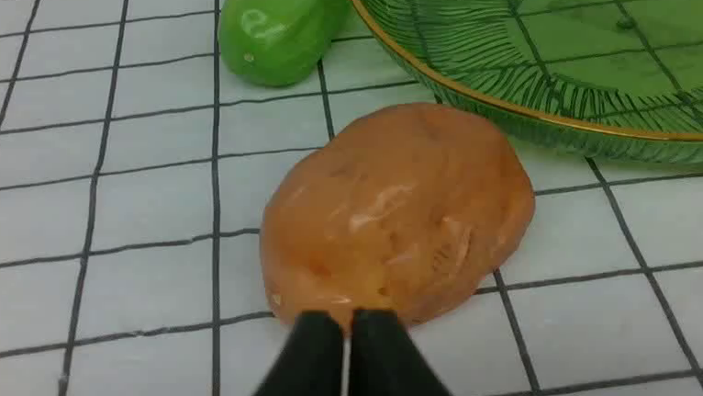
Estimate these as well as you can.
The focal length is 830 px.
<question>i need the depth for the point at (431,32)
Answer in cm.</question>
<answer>38.0</answer>
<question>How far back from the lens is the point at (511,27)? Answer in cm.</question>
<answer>38.4</answer>
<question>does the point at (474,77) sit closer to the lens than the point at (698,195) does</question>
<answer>no</answer>
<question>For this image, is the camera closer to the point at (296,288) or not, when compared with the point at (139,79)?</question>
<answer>yes</answer>
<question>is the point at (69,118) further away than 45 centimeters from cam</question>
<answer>no</answer>
